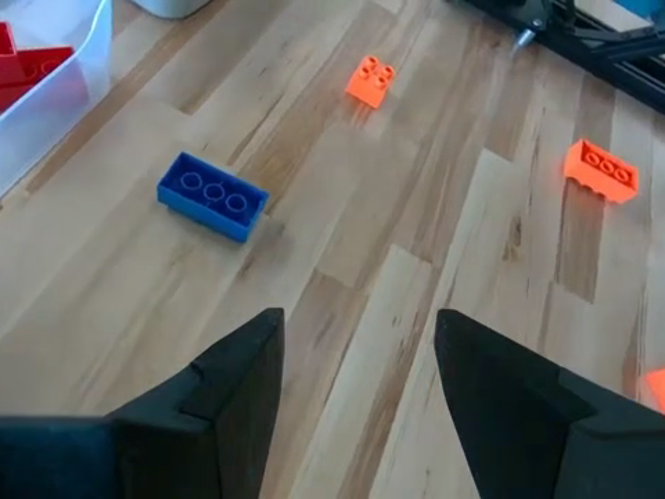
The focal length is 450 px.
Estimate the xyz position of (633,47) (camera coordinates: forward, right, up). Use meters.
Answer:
(0.483, 0.324, 0.217)

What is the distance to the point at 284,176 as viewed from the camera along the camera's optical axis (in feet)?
1.099

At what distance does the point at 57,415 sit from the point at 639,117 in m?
0.609

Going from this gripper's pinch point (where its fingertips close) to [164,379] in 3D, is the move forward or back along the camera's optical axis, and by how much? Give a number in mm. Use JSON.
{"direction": "forward", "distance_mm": 143}

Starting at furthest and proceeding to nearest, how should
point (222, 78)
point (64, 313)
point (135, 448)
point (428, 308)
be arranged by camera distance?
point (222, 78) > point (428, 308) > point (64, 313) > point (135, 448)

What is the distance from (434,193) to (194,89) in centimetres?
20.7

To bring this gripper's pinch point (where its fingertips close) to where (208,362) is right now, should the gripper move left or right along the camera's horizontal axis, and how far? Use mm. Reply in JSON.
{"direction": "left", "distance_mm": 30}

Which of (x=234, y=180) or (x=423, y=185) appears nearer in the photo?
(x=234, y=180)

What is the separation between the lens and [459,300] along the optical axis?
331mm

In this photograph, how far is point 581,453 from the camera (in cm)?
5.6

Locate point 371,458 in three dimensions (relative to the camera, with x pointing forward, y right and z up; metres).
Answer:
(0.265, 0.023, -0.124)

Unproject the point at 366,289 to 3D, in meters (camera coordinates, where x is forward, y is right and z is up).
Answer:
(0.314, 0.024, -0.028)

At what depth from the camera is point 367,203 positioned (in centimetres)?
34.6

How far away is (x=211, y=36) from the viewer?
0.376 meters

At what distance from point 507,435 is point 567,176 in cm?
41.4

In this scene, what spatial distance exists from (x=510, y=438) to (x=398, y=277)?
25.3 cm

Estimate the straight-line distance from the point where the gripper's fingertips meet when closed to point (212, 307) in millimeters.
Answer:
189

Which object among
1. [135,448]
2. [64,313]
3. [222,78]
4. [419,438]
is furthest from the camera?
[222,78]

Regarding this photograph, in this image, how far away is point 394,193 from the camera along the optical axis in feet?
1.174

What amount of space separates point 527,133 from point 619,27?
232mm

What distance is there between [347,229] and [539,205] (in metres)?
0.187

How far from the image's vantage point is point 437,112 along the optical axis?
413 millimetres

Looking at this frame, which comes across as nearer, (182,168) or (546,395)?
(546,395)

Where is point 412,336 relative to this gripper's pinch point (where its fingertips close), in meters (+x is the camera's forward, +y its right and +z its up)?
(0.199, 0.046, -0.039)

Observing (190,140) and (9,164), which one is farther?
(190,140)

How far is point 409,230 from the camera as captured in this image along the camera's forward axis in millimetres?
346

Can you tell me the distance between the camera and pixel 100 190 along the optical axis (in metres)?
0.290
